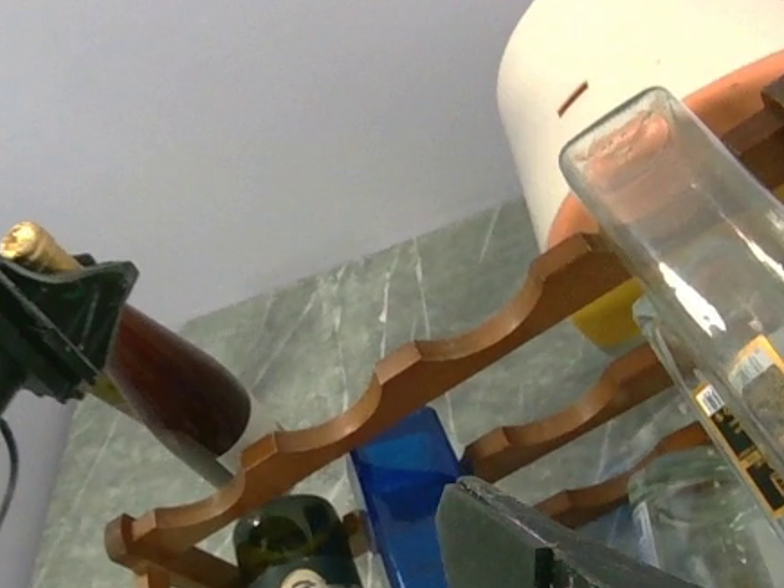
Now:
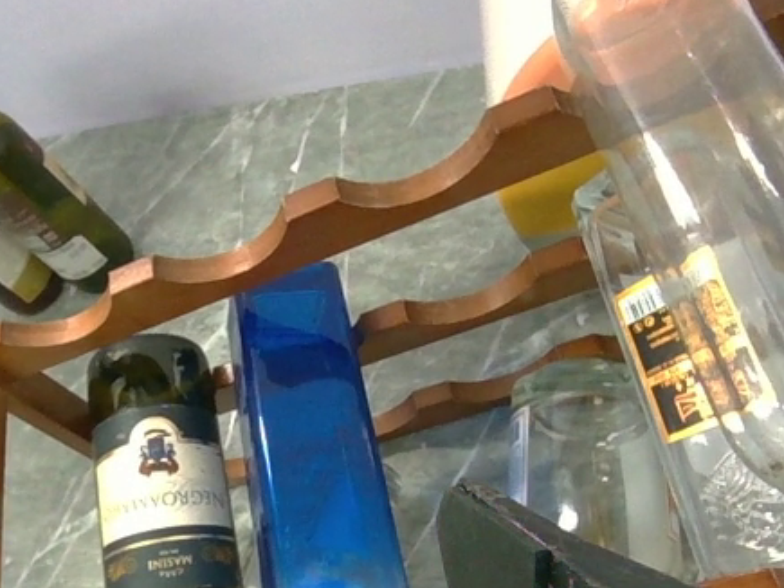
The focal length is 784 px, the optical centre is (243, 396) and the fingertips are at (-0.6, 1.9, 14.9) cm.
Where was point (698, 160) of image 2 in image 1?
[735, 262]
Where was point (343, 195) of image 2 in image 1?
[424, 354]
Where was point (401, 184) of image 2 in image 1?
[472, 335]
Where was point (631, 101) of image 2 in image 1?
[644, 236]
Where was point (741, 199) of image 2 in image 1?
[780, 290]
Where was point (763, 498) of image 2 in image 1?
out of view
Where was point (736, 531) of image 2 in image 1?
out of view
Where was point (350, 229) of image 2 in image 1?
[437, 379]
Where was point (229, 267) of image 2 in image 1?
[339, 430]
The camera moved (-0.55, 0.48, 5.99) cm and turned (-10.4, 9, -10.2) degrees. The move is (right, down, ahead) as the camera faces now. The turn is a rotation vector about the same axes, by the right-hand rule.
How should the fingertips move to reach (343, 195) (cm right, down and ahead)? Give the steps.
In image 1: (424, 354)
Lens distortion: small
Without the rotation = (424, 354) rotated by (10.4, -9, 10.2) degrees = (318, 234)
Disparity in y = 234 − 195 = 39 px
Pixels from centre = 234 − 396 = -162 px
Depth = (focal length × move down − pixels from centre × move ahead) / disparity = (784 × 0.48 − (-162) × 5.99) / 39 = (376.32 − (-970.38)) / 39 = 1346.7 / 39 = 34.5 cm
Right of the camera = (x − centre x) × depth / focal length = (343 − 243) × 34.5 / 784 = 4.4 cm
Down from the camera = (y − centre y) × depth / focal length = (195 − 396) × 34.5 / 784 = -8.8 cm
Offset = (right, down, depth) − fingertips = (4.4, -8.8, 34.5) − (-0.6, 1.9, 14.9) = (5.0, -10.7, 19.6) cm
Would the fingertips close on that exact spot? no
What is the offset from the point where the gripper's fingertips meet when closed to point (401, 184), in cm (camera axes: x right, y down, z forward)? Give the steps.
In image 1: (472, 335)
Lens distortion: small
Without the rotation = (472, 335) rotated by (10.4, -9, 10.2) degrees = (367, 224)
Disparity in y = 224 − 184 = 40 px
Pixels from centre = 224 − 396 = -172 px
Depth = (focal length × move down − pixels from centre × move ahead) / disparity = (784 × 0.48 − (-172) × 5.99) / 40 = (376.32 − (-1030.28)) / 40 = 1406.6 / 40 = 35.2 cm
Right of the camera = (x − centre x) × depth / focal length = (401 − 243) × 35.2 / 784 = 7.1 cm
Down from the camera = (y − centre y) × depth / focal length = (184 − 396) × 35.2 / 784 = -9.5 cm
Offset = (right, down, depth) − fingertips = (7.1, -9.5, 35.2) − (-0.6, 1.9, 14.9) = (7.7, -11.4, 20.3) cm
Would the fingertips close on that exact spot? no
